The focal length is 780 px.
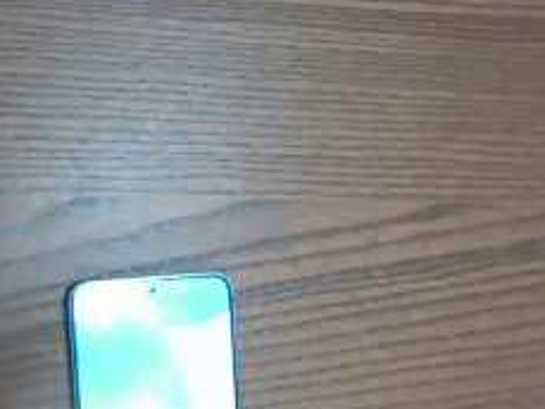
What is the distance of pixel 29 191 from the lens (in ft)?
1.091

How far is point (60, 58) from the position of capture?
0.342m

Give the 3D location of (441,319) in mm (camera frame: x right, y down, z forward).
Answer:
(83, 59, 403)

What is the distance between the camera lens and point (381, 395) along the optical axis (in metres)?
0.389

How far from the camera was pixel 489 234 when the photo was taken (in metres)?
0.416

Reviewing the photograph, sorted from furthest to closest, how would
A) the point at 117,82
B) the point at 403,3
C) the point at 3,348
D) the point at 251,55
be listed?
the point at 403,3
the point at 251,55
the point at 117,82
the point at 3,348

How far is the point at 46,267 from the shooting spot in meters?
0.333

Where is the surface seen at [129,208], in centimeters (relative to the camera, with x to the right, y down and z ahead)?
(-6.5, 0.2, 34.8)

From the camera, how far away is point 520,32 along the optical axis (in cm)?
43.0

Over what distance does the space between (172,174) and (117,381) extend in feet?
0.320

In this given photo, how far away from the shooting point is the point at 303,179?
1.248ft

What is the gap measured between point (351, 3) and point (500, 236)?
5.52 inches

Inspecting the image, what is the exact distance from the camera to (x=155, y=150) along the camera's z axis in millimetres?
355

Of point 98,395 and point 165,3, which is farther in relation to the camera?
point 165,3

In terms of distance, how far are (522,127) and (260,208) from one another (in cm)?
14.9

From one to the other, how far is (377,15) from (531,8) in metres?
0.088

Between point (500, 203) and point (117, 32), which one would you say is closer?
point (117, 32)

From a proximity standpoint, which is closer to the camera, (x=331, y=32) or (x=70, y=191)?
(x=70, y=191)

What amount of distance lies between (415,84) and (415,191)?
5.3 cm

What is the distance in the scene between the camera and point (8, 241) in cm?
32.8

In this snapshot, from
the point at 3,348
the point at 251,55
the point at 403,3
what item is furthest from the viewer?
the point at 403,3

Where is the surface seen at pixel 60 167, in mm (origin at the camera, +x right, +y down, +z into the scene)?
(-95, -17, 338)

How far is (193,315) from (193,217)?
46mm
